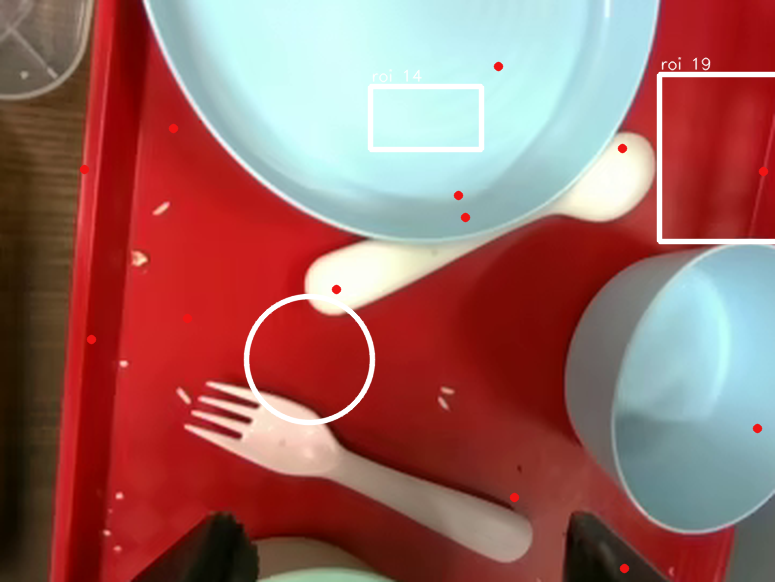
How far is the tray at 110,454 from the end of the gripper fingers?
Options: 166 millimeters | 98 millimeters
166 millimeters
